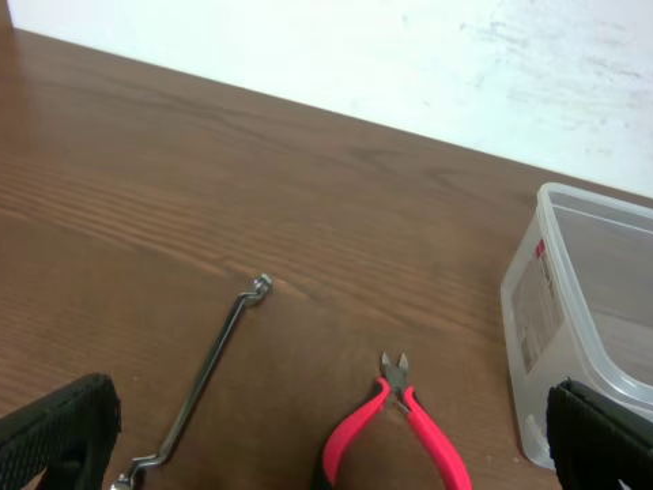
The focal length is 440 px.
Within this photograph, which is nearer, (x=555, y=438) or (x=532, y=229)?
(x=555, y=438)

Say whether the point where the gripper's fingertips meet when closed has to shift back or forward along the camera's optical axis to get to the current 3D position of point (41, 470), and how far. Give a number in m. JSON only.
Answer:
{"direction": "back", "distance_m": 0.022}

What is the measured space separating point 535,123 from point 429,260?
0.278m

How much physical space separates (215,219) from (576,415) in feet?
1.095

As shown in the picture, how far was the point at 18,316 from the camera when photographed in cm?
27.4

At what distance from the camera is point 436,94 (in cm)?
54.1

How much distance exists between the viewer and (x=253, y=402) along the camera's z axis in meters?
0.260

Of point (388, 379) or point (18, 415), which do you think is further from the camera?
point (388, 379)

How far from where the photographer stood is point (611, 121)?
0.522m

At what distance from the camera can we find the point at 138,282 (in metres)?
0.313

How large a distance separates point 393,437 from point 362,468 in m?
0.028

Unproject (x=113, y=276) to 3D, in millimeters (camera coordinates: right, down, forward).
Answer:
(-150, 22, 313)

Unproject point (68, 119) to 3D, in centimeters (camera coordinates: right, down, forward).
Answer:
(-26.9, -13.1, 46.2)

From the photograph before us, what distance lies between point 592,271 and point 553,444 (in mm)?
322

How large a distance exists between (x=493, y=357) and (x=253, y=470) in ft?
0.612

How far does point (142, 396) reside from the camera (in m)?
0.250

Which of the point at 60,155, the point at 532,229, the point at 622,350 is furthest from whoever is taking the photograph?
the point at 60,155

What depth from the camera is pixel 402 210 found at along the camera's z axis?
17.50 inches

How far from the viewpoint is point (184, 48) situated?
0.572 m

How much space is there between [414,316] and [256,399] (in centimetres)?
13.7

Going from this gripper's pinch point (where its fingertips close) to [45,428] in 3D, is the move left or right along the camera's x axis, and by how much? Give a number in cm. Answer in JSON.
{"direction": "left", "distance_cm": 4.7}

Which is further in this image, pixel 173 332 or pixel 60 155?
pixel 60 155

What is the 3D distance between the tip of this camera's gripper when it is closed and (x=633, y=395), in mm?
171

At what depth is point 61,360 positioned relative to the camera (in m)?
0.258

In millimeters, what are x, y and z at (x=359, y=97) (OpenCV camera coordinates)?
(43, -188, 562)

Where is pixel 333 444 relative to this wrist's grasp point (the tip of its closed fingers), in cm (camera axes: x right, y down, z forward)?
(0.3, 7.3, 14.2)

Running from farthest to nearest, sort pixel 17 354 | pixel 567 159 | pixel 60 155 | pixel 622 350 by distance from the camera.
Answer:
1. pixel 567 159
2. pixel 60 155
3. pixel 622 350
4. pixel 17 354
